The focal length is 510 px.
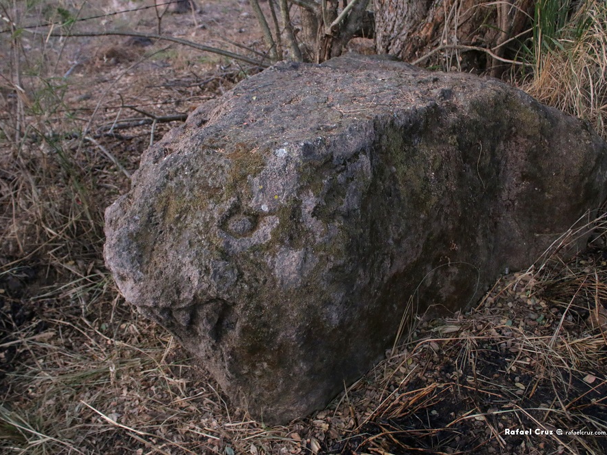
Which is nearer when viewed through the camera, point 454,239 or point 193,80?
point 454,239

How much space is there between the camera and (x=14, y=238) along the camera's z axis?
8.21ft

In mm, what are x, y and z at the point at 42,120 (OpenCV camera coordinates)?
(-1321, -542, 2575)

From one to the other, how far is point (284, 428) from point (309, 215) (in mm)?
738

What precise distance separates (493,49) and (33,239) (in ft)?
8.53

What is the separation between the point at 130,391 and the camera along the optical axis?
1.94m

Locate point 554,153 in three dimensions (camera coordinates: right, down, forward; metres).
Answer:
(1.02, -0.30, 2.10)

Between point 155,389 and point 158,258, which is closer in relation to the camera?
point 158,258

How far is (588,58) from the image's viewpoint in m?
2.51

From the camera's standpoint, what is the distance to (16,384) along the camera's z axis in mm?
2070

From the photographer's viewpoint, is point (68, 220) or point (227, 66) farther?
point (227, 66)

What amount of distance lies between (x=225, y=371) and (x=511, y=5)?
2223 mm

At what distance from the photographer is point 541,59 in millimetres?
2658

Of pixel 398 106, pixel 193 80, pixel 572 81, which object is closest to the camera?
pixel 398 106

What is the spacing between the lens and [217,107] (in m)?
1.98

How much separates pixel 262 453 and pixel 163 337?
2.31 ft

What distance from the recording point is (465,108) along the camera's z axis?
76.5 inches

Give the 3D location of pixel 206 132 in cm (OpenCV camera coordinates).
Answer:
(-33, -32, 172)

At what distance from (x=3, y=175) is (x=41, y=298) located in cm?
78

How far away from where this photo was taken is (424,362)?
1822mm

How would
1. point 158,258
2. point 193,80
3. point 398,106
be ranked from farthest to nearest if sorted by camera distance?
point 193,80, point 398,106, point 158,258

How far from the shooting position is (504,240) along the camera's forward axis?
2.11 metres

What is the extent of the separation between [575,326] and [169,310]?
1.46 m
